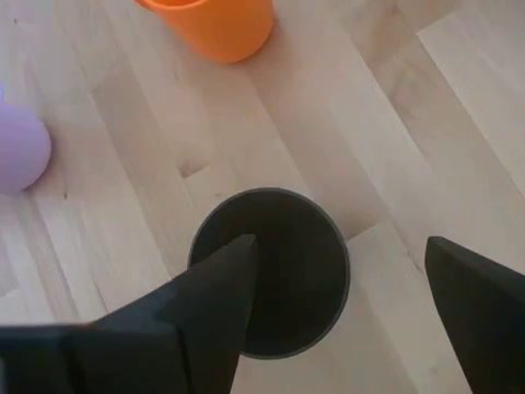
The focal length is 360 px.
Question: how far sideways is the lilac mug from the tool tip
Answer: Left: 26.1 centimeters

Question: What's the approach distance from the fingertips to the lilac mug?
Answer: Roughly 18.8 centimeters

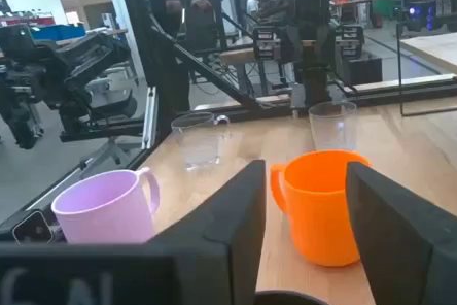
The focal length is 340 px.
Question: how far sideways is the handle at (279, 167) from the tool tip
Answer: Left: 1.0 centimeters

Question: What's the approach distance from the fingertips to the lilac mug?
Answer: Roughly 16.9 centimeters

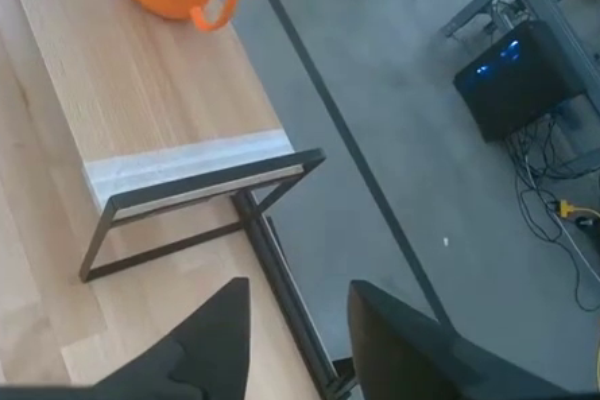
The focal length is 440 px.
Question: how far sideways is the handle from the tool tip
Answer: Left: 6.5 centimeters

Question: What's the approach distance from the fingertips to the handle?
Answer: Roughly 34.6 centimeters

